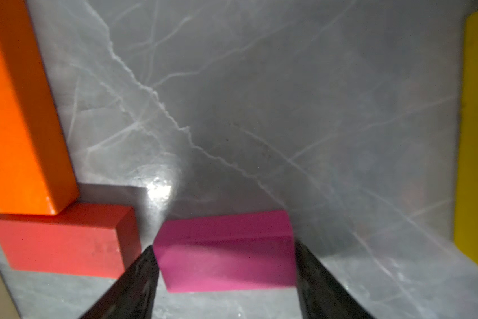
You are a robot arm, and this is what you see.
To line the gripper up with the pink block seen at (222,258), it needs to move 2 millimetres right.
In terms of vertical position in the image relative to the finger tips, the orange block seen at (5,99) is further up.
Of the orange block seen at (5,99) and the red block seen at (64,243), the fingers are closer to the red block.
